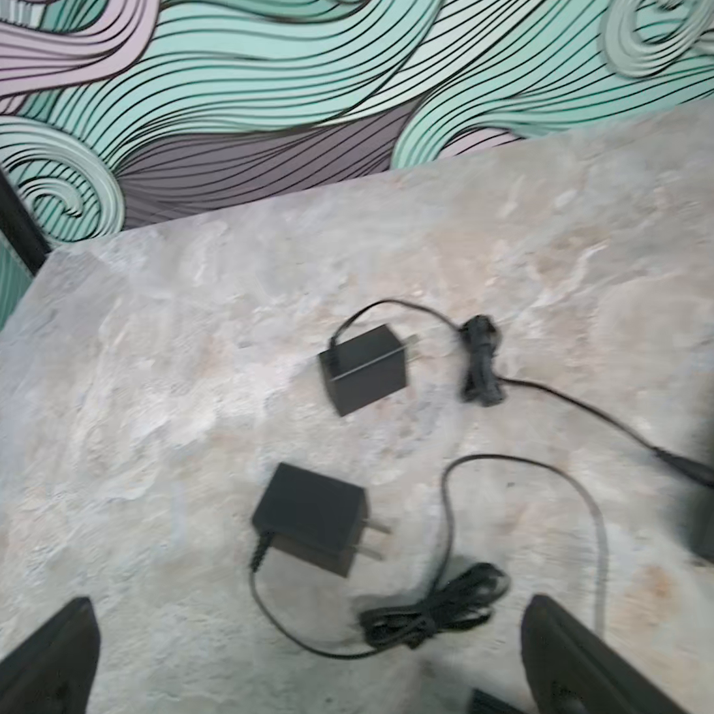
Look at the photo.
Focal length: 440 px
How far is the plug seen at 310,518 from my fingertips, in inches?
4.6in.

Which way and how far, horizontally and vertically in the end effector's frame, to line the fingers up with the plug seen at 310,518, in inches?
Right by 0.1in, down by 2.7in.

